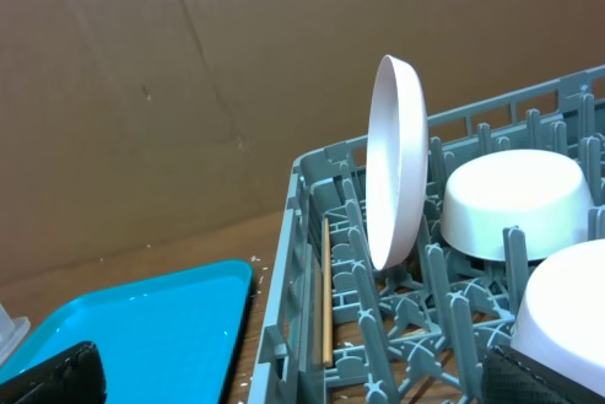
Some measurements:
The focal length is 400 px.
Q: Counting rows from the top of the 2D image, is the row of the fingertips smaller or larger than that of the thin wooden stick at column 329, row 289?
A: larger
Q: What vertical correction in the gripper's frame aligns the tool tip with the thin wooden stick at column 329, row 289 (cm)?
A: 14.9 down
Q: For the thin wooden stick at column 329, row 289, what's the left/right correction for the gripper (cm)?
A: 3.5 right
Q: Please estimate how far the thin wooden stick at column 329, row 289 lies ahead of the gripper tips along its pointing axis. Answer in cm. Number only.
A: 25.0
